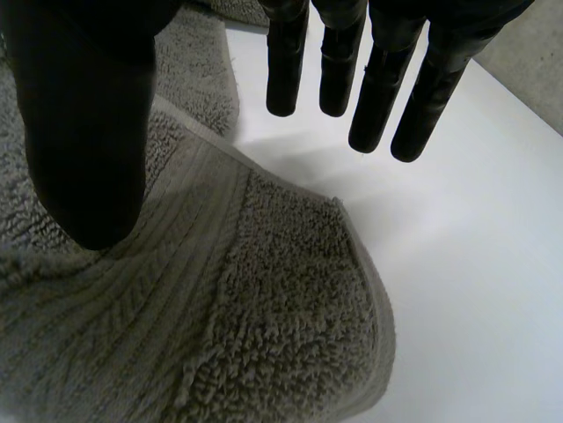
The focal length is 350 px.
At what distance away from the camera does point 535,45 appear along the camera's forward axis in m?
0.501

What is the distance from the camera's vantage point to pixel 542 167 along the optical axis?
0.409 m

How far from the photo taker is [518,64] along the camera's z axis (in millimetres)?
521

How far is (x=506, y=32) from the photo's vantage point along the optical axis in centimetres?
52.3

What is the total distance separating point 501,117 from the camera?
453 millimetres

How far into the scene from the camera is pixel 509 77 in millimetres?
533

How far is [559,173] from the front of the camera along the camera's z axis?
41.8cm

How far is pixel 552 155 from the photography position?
44.2 cm

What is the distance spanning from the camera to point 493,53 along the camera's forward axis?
1.776 ft
